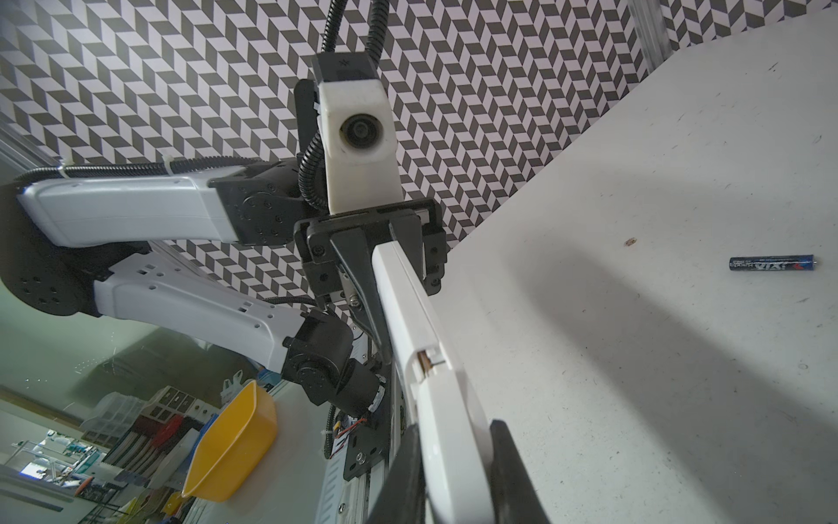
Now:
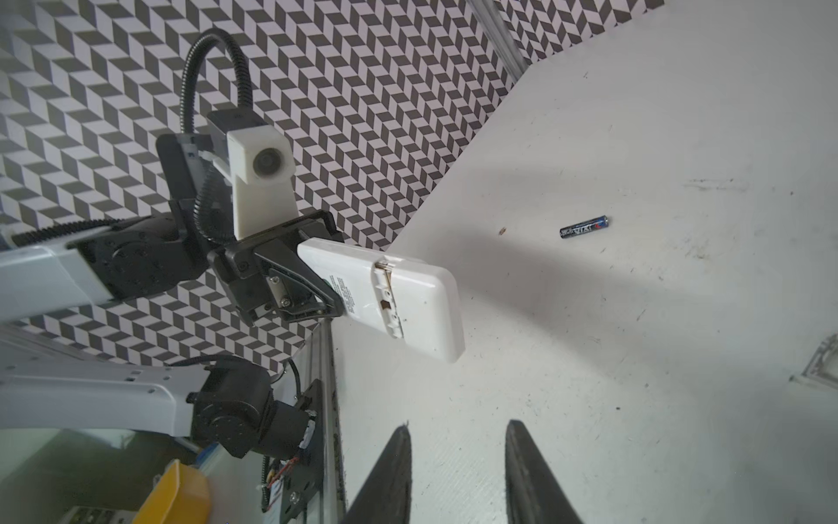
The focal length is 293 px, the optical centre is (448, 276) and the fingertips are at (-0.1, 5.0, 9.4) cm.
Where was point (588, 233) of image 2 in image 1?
[777, 272]
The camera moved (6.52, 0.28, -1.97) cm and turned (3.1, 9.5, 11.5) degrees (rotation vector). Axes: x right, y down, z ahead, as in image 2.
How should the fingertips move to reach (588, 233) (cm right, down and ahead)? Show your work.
Same point in image 1: (777, 272)
Lens distortion: small
With the camera's turn undone = (777, 272) rotated by (-3.1, -9.5, -11.5) degrees = (678, 236)
Parallax in x = 678 - 588 = 90 px
Pixels from centre = 678 - 448 = 230 px
Depth = (focal length · move right - pixels from centre · move ahead) / parallax = (293 · 6.52 - 230 · (-1.97)) / 90 = (1910.36 - (-453.1)) / 90 = 2363.46 / 90 = 26.3 cm
Right of the camera ≈ 12.4 cm
Down from the camera ≈ -3.7 cm
Offset = (right, down, depth) - fingertips = (12.4, -3.7, 26.3) - (-0.1, 5.0, 9.4) = (12.5, -8.7, 16.9) cm
If I closed now, would that point be between the fingertips? no
